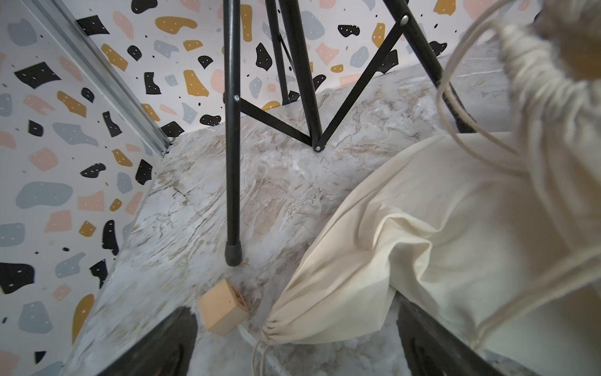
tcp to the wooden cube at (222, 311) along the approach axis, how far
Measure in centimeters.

~5.3 cm

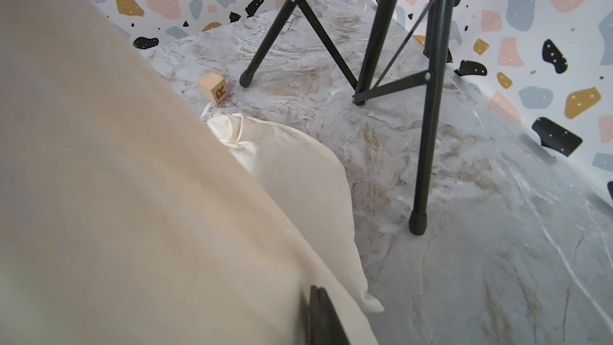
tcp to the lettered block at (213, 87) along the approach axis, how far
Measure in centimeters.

~30.1 cm

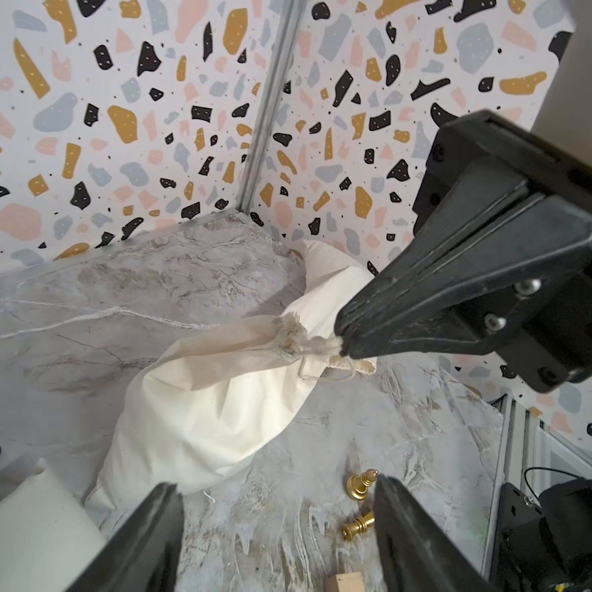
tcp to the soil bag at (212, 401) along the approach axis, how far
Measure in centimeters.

~14.3 cm

